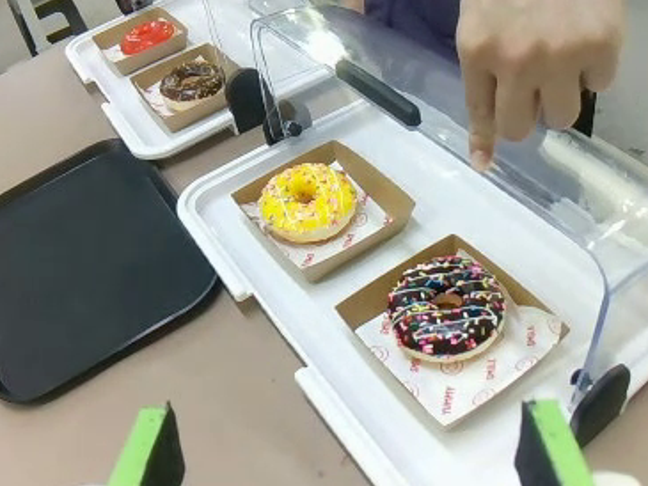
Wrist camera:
<question>What's the camera's distance to the point at (347, 165)?
[A] 628 mm
[B] 1175 mm
[C] 179 mm
[D] 336 mm</question>
<answer>[A]</answer>
<question>depth of the point at (137, 481)
[A] 387 mm
[B] 113 mm
[C] 61 mm
[D] 209 mm</question>
<answer>[B]</answer>
<question>Report the depth value at the point at (332, 275).
[A] 824 mm
[B] 371 mm
[C] 553 mm</question>
<answer>[C]</answer>
<question>Range to the point at (524, 346)?
[A] 435 mm
[B] 693 mm</question>
<answer>[A]</answer>
<question>Can you tell how far the point at (293, 334) is from the camera?
[A] 81 mm
[B] 281 mm
[C] 151 mm
[D] 523 mm</question>
<answer>[D]</answer>
<question>Can you tell how far the point at (327, 407) is from the camera?
[A] 329 mm
[B] 462 mm
[C] 167 mm
[D] 234 mm</question>
<answer>[B]</answer>
